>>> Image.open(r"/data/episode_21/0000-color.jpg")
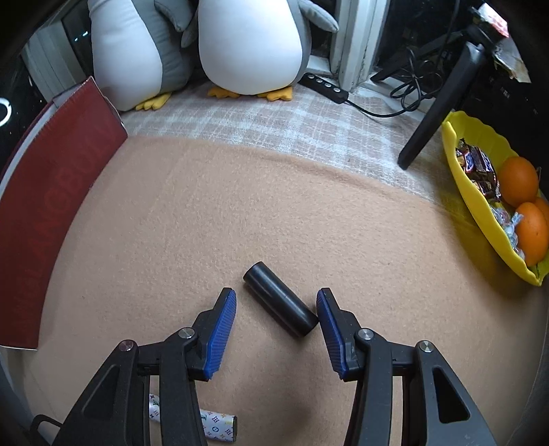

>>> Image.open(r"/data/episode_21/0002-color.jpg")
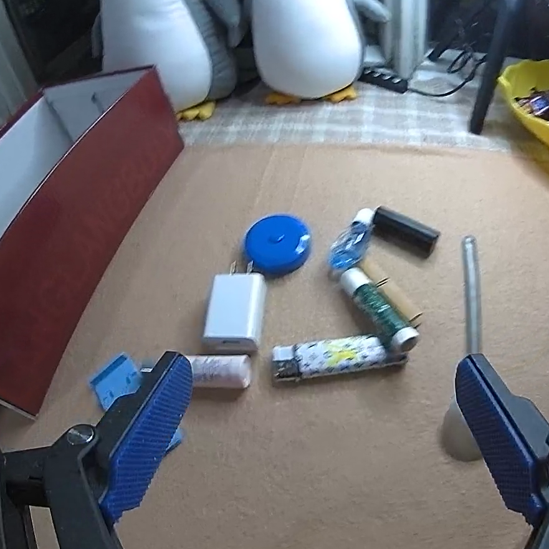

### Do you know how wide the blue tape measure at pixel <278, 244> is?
roughly 5.1 cm

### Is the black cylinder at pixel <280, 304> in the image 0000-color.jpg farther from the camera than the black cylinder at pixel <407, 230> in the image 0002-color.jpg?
no

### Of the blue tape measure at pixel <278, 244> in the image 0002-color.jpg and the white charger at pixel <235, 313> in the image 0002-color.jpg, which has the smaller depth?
the white charger

